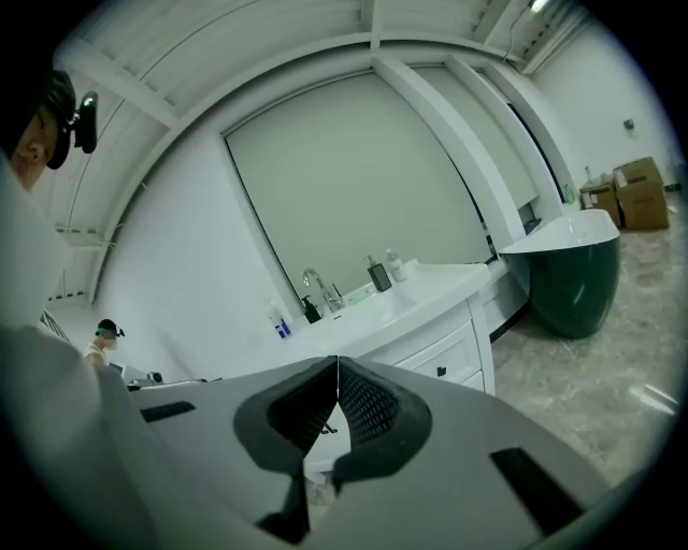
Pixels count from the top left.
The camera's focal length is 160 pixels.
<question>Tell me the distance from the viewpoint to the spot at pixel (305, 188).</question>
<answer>In this image, the depth of the spot at pixel (305, 188) is roughly 99.7 cm.</answer>
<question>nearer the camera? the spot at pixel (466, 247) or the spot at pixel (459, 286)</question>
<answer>From the camera's viewpoint, the closer of the spot at pixel (466, 247) and the spot at pixel (459, 286) is the spot at pixel (459, 286).</answer>
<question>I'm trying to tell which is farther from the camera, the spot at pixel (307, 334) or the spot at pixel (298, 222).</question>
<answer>Checking the spot at pixel (307, 334) against the spot at pixel (298, 222), the farther from the camera turns out to be the spot at pixel (298, 222).</answer>
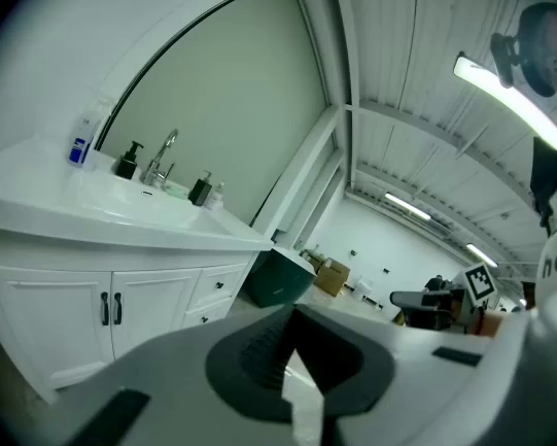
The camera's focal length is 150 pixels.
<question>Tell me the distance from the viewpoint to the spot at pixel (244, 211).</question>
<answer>In this image, the depth of the spot at pixel (244, 211) is roughly 161.7 cm.</answer>
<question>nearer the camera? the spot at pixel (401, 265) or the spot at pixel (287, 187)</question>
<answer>From the camera's viewpoint, the closer of the spot at pixel (401, 265) and the spot at pixel (287, 187) is the spot at pixel (287, 187).</answer>
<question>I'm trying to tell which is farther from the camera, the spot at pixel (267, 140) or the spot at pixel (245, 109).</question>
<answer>Checking the spot at pixel (267, 140) against the spot at pixel (245, 109), the farther from the camera turns out to be the spot at pixel (267, 140).</answer>
